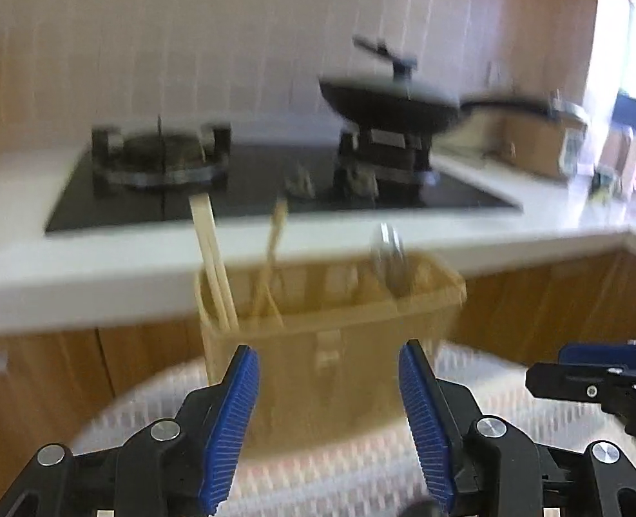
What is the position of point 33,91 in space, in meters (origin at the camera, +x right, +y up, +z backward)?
(-0.608, 0.352, -0.626)

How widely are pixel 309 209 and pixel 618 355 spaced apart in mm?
377

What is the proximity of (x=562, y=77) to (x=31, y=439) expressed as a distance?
5.556 feet

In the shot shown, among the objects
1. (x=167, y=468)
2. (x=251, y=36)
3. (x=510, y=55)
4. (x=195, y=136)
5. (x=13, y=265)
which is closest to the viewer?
(x=167, y=468)

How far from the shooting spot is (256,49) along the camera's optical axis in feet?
2.643

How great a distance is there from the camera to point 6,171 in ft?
1.722

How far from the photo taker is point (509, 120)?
1.082 meters

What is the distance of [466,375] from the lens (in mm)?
399

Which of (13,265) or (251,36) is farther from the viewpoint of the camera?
(251,36)

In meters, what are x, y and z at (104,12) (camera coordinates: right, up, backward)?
(-0.451, 0.509, -0.621)

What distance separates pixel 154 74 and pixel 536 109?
0.736 metres

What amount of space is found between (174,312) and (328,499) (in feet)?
0.683

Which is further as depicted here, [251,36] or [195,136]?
[251,36]

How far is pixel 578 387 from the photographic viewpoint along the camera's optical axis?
14.9cm

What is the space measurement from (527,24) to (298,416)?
1.427 metres

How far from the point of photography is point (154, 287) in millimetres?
322

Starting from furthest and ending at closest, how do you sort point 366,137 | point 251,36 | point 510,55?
point 510,55 → point 251,36 → point 366,137

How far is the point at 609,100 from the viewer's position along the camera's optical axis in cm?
113.5

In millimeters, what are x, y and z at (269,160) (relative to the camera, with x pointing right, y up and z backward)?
(-88, 175, -689)

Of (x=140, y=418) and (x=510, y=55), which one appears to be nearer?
(x=140, y=418)

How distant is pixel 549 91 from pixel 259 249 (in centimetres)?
136.5

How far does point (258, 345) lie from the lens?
0.227 meters

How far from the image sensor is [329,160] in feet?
2.436
